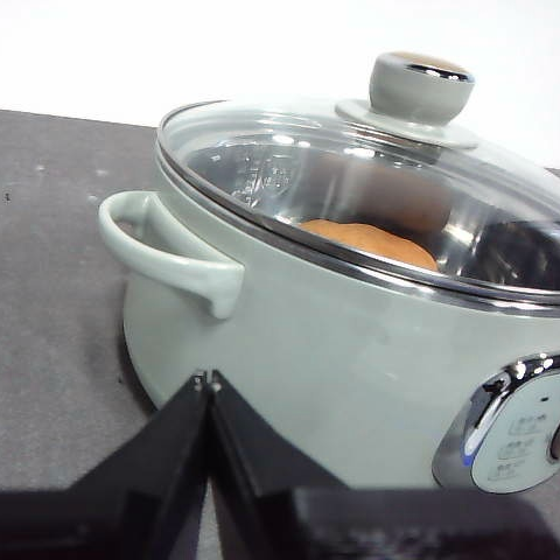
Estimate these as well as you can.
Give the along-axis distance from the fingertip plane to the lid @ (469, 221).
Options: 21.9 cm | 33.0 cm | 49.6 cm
21.9 cm

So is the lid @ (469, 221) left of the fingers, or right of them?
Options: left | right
right

